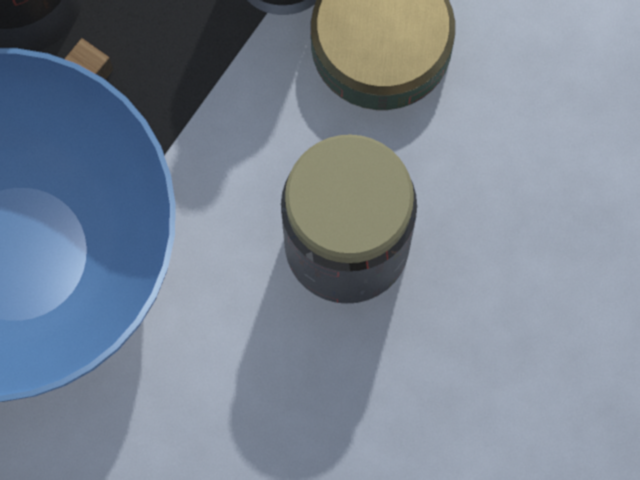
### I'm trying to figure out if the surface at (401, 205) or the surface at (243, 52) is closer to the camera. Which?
the surface at (401, 205)

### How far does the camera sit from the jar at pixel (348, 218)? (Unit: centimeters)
about 83.3 centimeters

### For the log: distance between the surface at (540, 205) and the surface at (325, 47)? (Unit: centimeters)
about 15.7 centimeters

